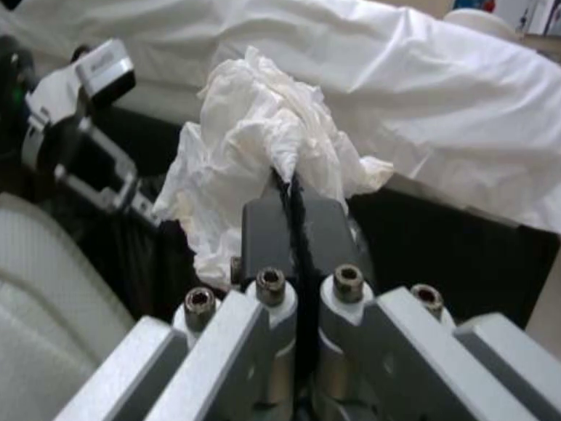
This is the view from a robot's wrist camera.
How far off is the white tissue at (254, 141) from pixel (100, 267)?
approx 22.1 cm
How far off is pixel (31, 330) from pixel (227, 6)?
approx 49.5 cm
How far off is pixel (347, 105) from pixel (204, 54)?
approx 24.7 cm
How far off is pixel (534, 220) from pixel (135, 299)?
approx 59.8 cm
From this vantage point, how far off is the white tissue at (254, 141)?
Roughly 14.1 cm.
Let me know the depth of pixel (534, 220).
It's 58.5 cm away.
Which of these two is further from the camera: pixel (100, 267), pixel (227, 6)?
Probably pixel (227, 6).
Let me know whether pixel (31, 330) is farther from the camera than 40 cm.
no
